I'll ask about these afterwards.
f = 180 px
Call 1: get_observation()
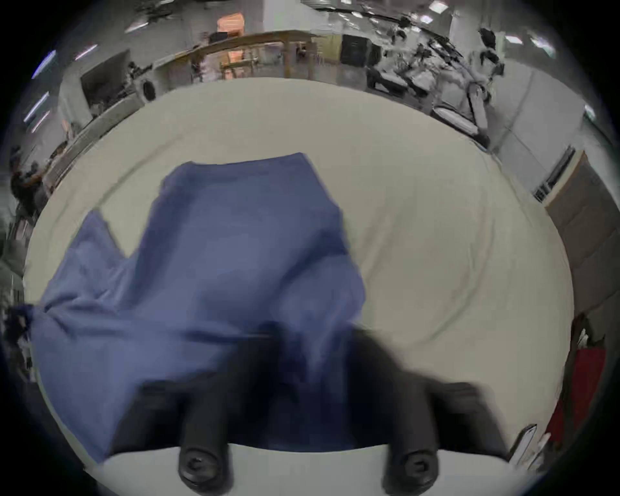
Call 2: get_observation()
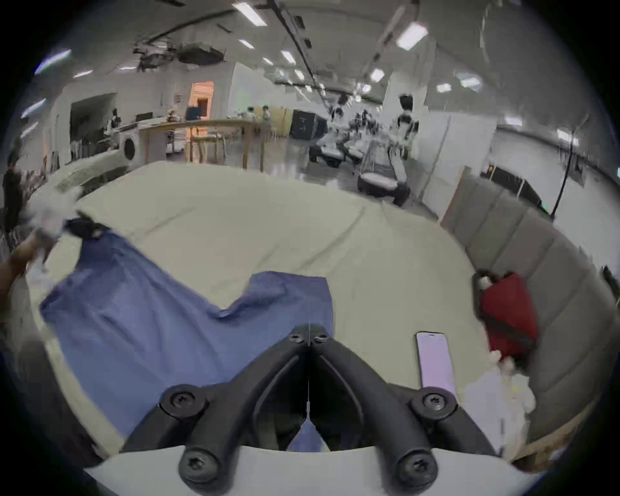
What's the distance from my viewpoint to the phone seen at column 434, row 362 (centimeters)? approximately 24.4 centimetres
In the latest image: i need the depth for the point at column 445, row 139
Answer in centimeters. approximately 205.8 centimetres
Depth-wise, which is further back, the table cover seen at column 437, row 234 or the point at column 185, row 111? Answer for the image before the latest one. the point at column 185, row 111
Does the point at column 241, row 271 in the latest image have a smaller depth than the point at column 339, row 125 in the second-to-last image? nope
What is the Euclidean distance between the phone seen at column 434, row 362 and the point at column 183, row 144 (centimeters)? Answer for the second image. approximately 486.5 centimetres
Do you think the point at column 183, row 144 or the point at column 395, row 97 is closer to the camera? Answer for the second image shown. the point at column 183, row 144
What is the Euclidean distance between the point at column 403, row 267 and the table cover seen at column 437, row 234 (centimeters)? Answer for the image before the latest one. approximately 5.9 centimetres
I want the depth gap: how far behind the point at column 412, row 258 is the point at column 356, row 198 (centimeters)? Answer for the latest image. approximately 34.3 centimetres
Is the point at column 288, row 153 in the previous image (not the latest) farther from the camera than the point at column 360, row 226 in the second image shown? nope
